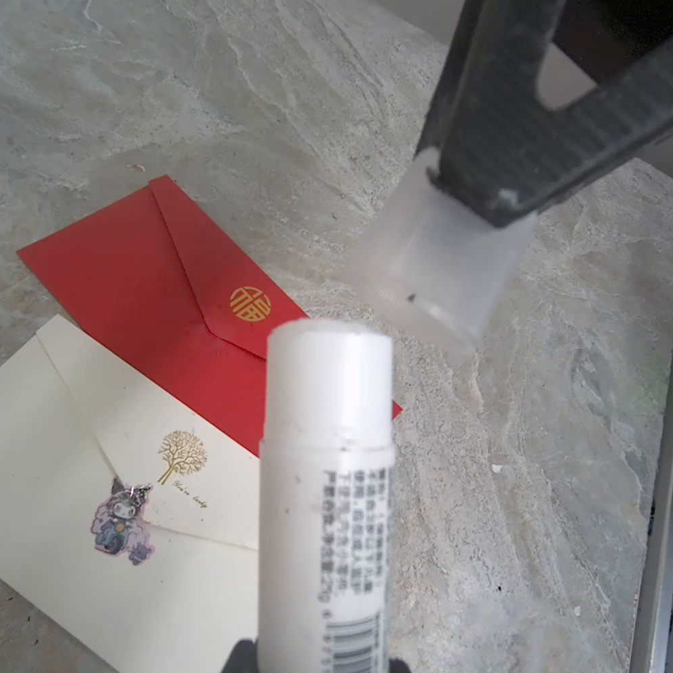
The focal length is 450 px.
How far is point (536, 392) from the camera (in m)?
0.312
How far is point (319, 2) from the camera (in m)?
0.452
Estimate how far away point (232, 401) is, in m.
0.258
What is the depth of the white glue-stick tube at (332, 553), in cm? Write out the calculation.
Physical span: about 2.2 cm
Opposite edges: (260, 552), (386, 554)
Span in the image = sqrt((386 - 260)^2 + (554 - 552)^2) = 126 px
Depth = focal length * physical span / span in the image = 450 * 2.2 / 126 = 7.9 cm
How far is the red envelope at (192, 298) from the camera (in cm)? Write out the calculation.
Physical span: about 10.3 cm
Opposite edges: (128, 363), (241, 250)
Span in the image = sqrt((241 - 128)^2 + (363 - 250)^2) = 160 px
Depth = focal length * physical span / span in the image = 450 * 10.3 / 160 = 29.0 cm
